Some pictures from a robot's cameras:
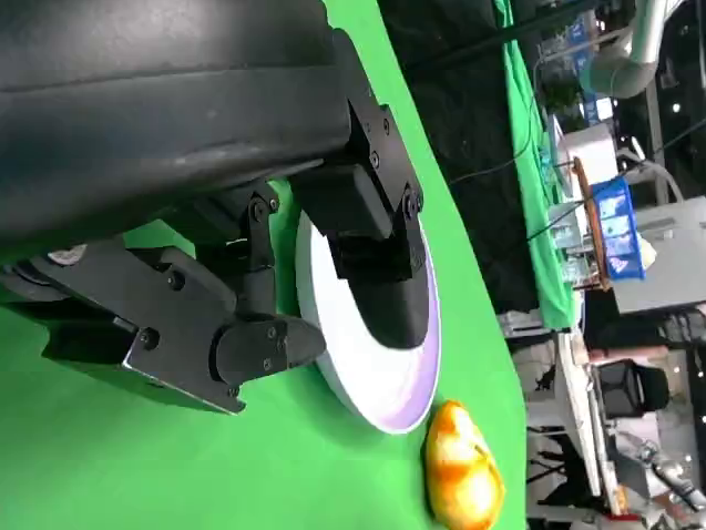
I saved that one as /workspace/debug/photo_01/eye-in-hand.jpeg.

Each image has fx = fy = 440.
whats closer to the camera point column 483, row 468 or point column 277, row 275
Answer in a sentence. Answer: That would be point column 277, row 275.
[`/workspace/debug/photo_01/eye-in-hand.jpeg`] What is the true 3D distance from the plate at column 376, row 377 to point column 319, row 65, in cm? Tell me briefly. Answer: Estimated: 25 cm.
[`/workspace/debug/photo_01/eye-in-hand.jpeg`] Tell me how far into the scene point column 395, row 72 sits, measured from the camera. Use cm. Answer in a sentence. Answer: It's about 49 cm away.
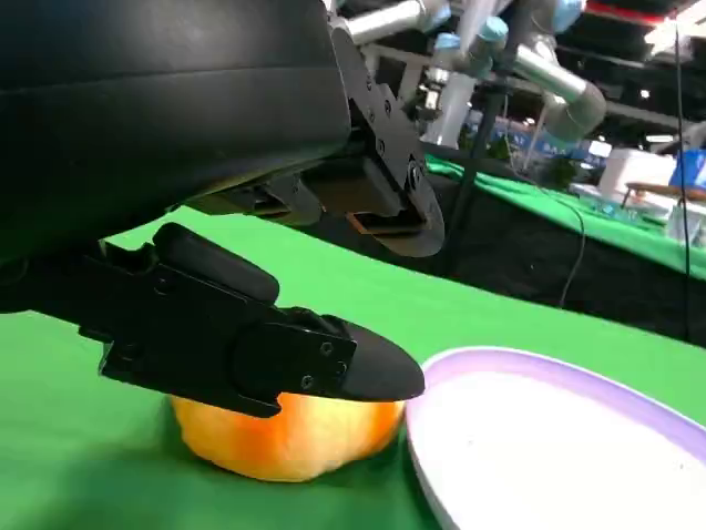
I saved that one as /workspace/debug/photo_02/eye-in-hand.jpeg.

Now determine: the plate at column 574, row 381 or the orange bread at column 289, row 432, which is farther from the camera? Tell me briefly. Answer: Farther: the plate
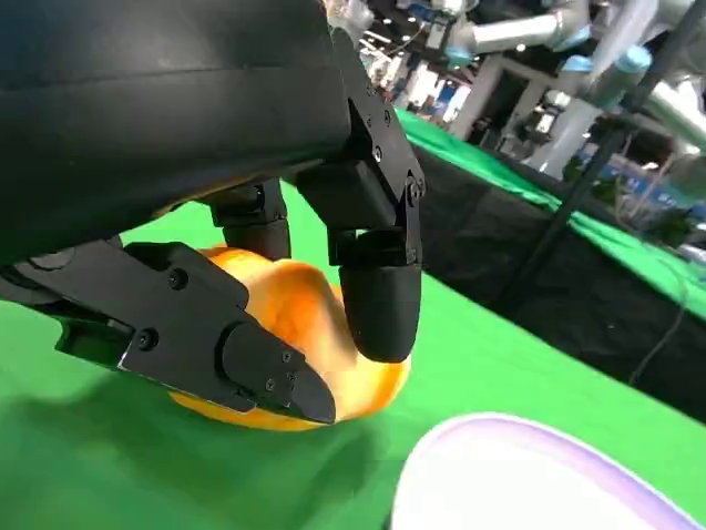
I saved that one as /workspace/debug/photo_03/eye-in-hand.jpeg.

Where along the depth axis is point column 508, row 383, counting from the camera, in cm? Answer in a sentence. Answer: The camera is 32 cm from point column 508, row 383.
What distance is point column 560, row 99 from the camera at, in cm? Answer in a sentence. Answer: I'd estimate 128 cm.
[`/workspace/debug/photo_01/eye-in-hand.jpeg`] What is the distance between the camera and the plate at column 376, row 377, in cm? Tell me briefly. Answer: Roughly 30 cm.
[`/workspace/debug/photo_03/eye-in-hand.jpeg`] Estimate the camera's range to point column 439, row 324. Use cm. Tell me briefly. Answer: Estimated at 36 cm.
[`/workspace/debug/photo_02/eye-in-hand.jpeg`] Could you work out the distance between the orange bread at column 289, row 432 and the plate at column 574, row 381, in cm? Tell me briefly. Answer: Best guess: 20 cm.
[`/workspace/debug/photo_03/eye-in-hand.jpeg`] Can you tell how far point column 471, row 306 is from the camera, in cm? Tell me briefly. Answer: Roughly 43 cm from the viewpoint.
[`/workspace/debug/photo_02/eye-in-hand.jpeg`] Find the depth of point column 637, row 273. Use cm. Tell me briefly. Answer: 76 cm.
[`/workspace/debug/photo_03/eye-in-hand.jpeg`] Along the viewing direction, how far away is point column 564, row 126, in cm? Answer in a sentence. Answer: I'd estimate 137 cm.
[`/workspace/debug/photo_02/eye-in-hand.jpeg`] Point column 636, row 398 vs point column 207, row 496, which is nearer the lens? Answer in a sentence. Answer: The closer one is point column 207, row 496.
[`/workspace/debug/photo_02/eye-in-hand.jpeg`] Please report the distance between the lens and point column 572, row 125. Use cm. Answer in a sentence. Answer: I'd estimate 140 cm.
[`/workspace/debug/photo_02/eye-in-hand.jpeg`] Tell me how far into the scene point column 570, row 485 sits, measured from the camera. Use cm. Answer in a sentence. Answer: It's 20 cm away.
